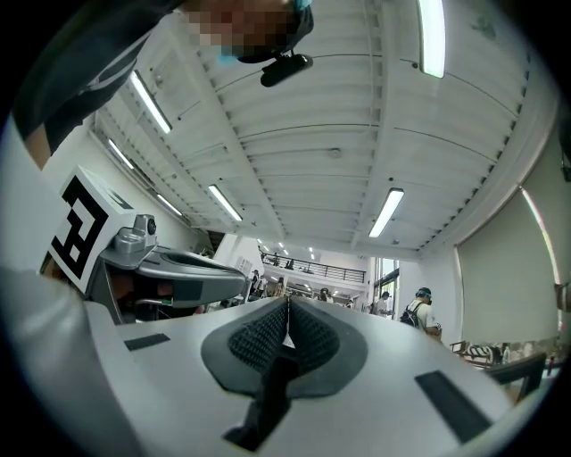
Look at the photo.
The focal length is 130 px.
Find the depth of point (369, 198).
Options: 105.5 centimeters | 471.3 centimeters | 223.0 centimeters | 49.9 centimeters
223.0 centimeters
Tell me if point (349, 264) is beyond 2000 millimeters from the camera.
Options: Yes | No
Yes
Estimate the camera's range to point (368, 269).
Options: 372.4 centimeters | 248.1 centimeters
372.4 centimeters
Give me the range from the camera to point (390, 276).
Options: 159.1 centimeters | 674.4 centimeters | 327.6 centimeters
327.6 centimeters
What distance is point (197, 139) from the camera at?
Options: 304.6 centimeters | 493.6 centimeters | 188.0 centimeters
188.0 centimeters
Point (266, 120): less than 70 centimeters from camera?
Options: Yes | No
No
